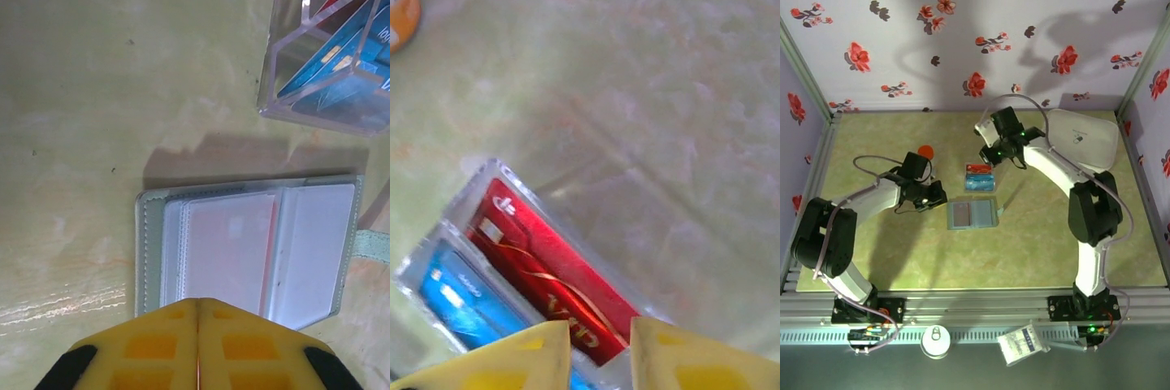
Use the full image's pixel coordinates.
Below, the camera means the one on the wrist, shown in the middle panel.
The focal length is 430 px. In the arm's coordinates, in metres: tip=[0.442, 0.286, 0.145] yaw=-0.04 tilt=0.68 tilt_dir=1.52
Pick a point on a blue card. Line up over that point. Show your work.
Blue card: pixel (463, 303)
Where the gripper would land: (598, 312)
Gap right in the image ≈ -0.060 m
Gap up in the image ≈ 0.003 m
Image right, in the arm's axes = (cos(yaw), sin(yaw)) = (cos(-0.04), sin(-0.04)) = (0.999, -0.040)
Image up, in the arm's axes = (-sin(yaw), cos(yaw)) = (0.040, 0.999)
Move = gap right * image right + gap up * image up = -0.060 * (0.999, -0.040) + 0.003 * (0.040, 0.999) = (-0.060, 0.005) m
New position = tip + move = (0.442, 0.286) + (-0.060, 0.005) = (0.382, 0.291) m
Distance to move = sqrt((-0.060)^2 + 0.005^2) = 0.060 m
Lined up before the move (within 0.02 m)? 0.060 >= 0.02, so no
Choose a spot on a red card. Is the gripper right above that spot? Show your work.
Red card: pixel (545, 277)
Where the gripper would land: (598, 312)
Gap right in the image ≈ -0.022 m
Gap up in the image ≈ 0.013 m
Image right, in the arm's axes = (cos(yaw), sin(yaw)) = (cos(-0.04), sin(-0.04)) = (0.999, -0.040)
Image up, in the arm's axes = (-sin(yaw), cos(yaw)) = (0.040, 0.999)
Move = gap right * image right + gap up * image up = -0.022 * (0.999, -0.040) + 0.013 * (0.040, 0.999) = (-0.021, 0.014) m
New position = tip + move = (0.442, 0.286) + (-0.021, 0.014) = (0.421, 0.300) m
Distance to move = sqrt((-0.021)^2 + 0.014^2) = 0.025 m
Lined up (within 0.02 m)? 0.025 >= 0.02, so no
